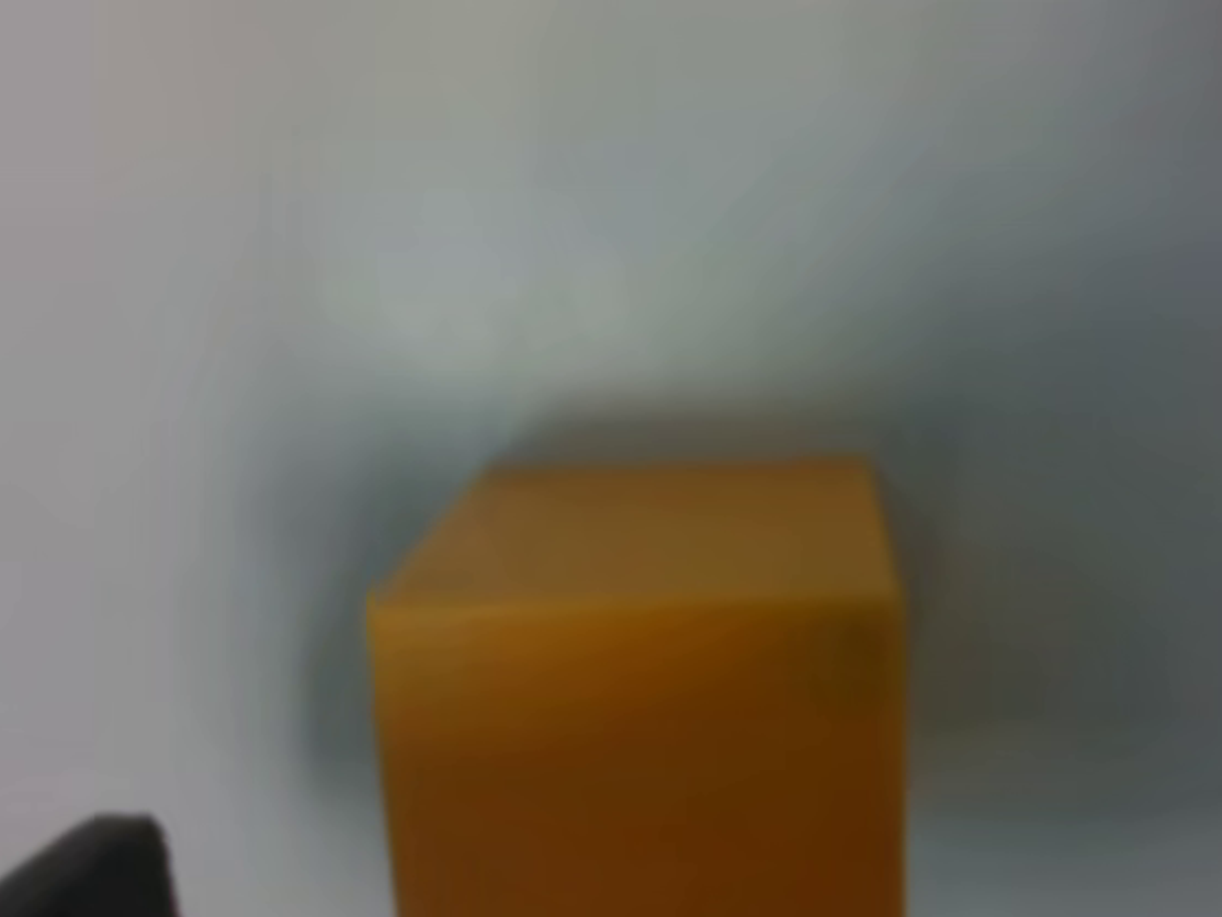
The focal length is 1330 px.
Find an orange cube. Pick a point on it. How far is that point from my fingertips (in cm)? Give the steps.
Where the fingertips would meet: at (688, 861), depth ≈ 12.0 cm
Orange cube: at (646, 749), depth ≈ 9.6 cm
Forward = object depth − fingertip depth = 9.6 − 12.0 = -2.4 cm
Right of the fingertips ≈ -0.4 cm
Down from the fingertips ≈ -1.4 cm
Straight-line distance = √(forward² + right² + down²) = √((-2.4)² + (-0.4)² + (-1.4)²) = 2.8 cm
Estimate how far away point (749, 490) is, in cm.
11.6
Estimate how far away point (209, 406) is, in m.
0.123
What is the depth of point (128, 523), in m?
0.126
